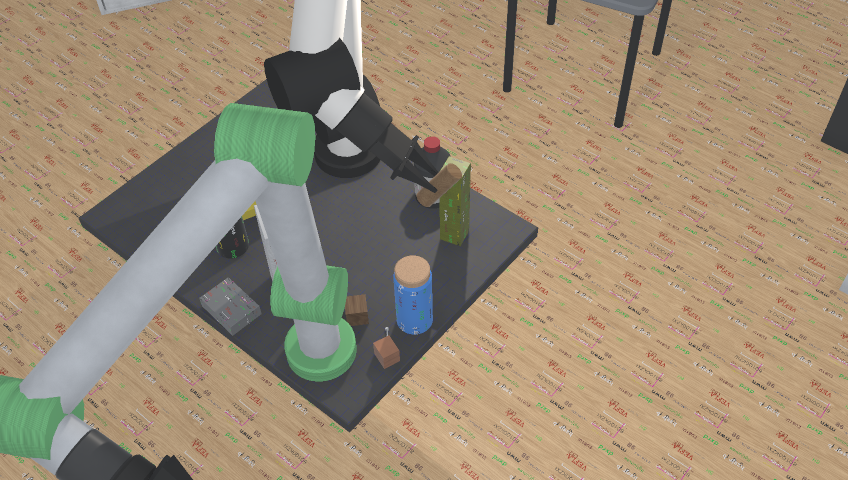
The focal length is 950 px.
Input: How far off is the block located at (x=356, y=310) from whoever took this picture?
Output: Depth: 1.63 meters.
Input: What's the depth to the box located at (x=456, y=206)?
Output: That's 1.68 meters.
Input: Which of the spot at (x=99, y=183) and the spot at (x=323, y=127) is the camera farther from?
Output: Farther: the spot at (x=99, y=183)
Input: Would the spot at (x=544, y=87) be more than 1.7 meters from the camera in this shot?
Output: yes
